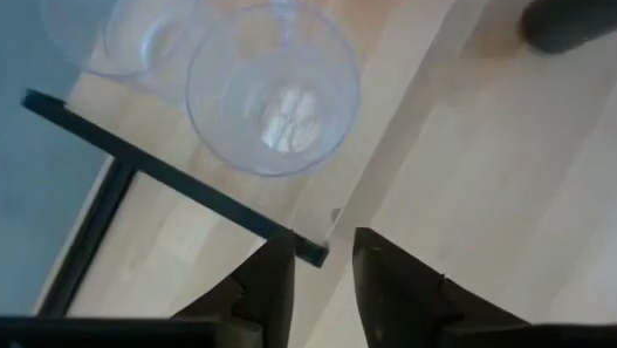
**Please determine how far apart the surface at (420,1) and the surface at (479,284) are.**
0.272 m

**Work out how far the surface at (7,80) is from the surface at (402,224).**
1.480 m

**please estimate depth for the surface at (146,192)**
0.395 m

